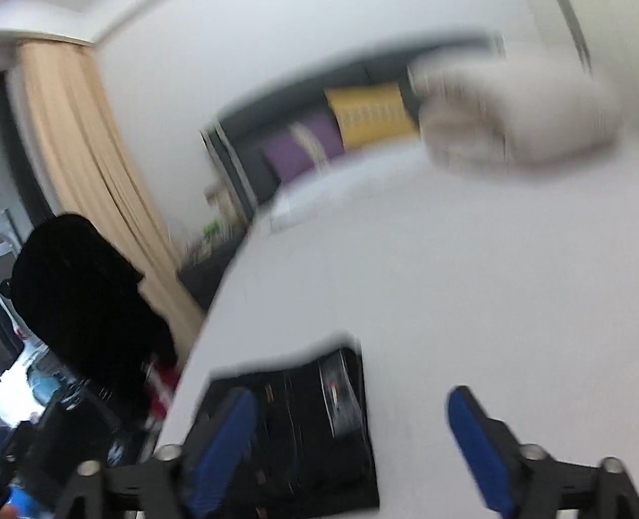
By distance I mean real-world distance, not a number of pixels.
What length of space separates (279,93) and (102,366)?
1.791 meters

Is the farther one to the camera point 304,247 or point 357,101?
point 357,101

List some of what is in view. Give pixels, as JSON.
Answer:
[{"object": "pants", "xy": [297, 436]}]

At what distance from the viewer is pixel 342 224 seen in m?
1.084

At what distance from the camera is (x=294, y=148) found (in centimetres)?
167.9

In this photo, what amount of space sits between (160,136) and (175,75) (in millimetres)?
460

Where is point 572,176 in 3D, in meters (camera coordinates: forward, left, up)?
(0.683, -0.739, 0.286)

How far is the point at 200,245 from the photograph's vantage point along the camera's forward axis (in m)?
2.072

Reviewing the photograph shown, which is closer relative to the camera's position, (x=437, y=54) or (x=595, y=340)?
(x=595, y=340)

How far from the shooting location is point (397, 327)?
0.492 m

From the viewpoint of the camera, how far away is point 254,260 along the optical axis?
1.167 metres

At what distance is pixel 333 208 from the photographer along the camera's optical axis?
52.22 inches

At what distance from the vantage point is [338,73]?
1716 millimetres

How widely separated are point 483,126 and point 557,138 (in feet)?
0.957

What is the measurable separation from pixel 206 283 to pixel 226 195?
0.619 meters

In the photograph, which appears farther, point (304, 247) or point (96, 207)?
point (96, 207)

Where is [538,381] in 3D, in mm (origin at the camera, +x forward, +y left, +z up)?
(278, -258, -135)

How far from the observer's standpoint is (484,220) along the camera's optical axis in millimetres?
681
